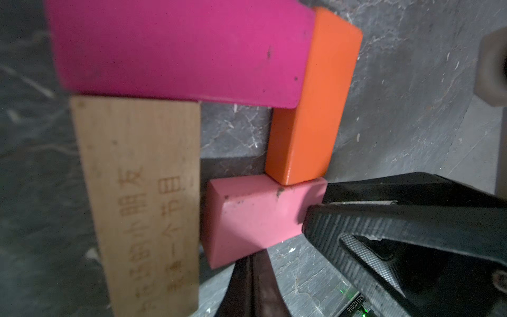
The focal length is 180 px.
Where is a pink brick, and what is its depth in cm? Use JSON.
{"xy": [254, 213], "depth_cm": 6.7}
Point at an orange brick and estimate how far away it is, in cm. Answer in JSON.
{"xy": [303, 127], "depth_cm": 6.7}
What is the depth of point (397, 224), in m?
0.066
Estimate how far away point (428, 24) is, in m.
0.128
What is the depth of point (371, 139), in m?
0.136
